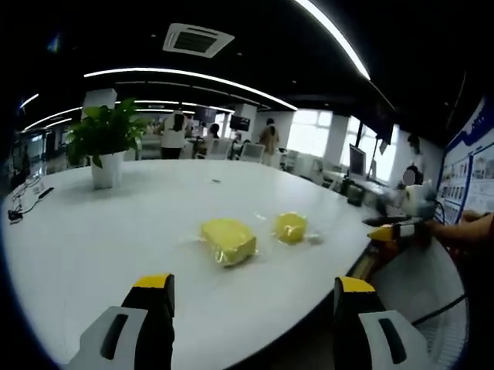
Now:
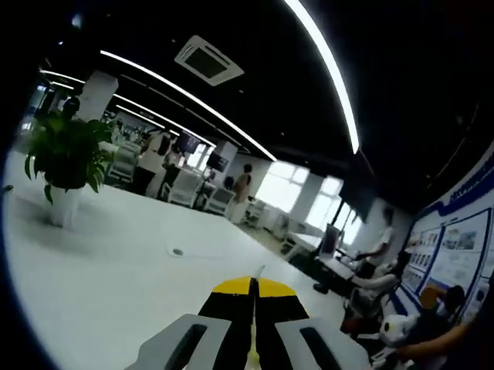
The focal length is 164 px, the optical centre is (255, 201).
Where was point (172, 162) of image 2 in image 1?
[196, 135]
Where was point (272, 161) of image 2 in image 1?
[294, 111]
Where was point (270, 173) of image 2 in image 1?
[295, 123]
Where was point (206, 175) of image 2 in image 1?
[233, 137]
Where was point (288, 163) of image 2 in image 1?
[310, 110]
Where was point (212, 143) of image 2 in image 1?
[230, 110]
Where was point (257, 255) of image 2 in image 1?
[289, 178]
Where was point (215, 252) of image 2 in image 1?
[250, 180]
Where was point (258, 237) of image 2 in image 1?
hidden
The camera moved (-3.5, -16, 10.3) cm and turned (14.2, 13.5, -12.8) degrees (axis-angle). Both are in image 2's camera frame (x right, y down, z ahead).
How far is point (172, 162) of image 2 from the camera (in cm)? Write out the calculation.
Match in image 1: (196, 135)
Lens distortion: too large to triangulate
Depth by eye ≈ 304.9 cm
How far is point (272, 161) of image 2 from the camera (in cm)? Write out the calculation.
Match in image 1: (294, 111)
Lens distortion: too large to triangulate
Depth by eye ≈ 602.3 cm
